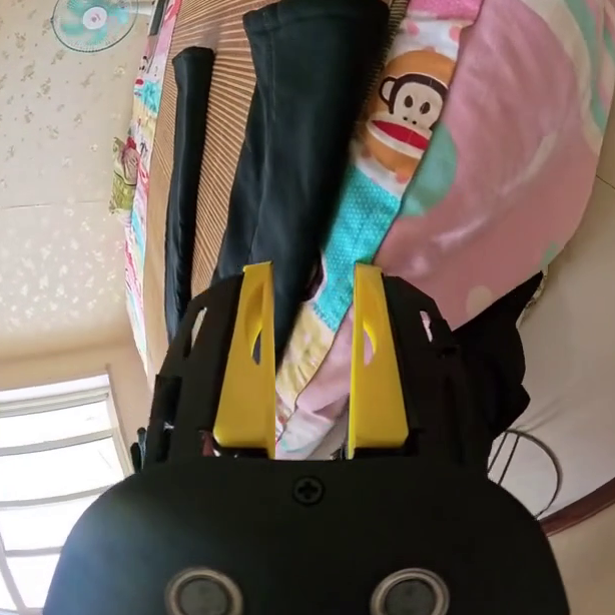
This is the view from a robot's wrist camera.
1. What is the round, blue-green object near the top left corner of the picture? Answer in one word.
Fan
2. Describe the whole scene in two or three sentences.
The view is turned sideways and shows a black gripper with yellow fingers in front of a bed. Black clothing lies on a ribbed brown mat, next to pink bedding and a colourful border with a cartoon monkey face. Patterned wallpaper, a small fan and a bright window are in the background.
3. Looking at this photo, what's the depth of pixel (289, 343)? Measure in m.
0.258 metres.
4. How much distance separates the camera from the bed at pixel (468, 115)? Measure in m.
Approximately 0.103 metres.
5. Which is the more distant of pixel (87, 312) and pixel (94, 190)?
pixel (87, 312)
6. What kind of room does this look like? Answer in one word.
Bedroom
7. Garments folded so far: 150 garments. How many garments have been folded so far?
So far, 150 garments have been folded.
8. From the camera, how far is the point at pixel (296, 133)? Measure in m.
It's about 0.150 metres away.
